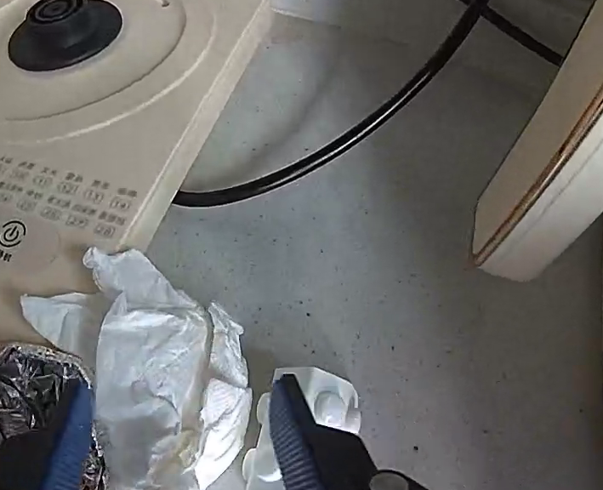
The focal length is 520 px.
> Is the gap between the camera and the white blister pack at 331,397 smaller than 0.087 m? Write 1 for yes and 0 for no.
0
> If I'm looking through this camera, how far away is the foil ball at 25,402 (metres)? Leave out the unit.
0.119
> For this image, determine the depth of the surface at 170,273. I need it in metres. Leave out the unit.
0.185
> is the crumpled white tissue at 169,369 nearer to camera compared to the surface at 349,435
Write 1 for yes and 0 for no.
0
